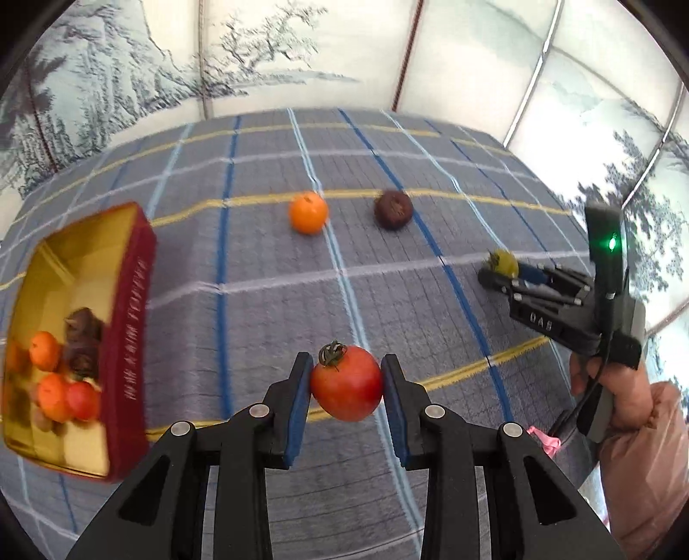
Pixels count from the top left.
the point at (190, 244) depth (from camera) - 0.217 meters
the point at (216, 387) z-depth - 0.157 meters
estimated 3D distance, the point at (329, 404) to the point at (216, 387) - 0.103 meters
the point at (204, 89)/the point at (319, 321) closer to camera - the point at (319, 321)
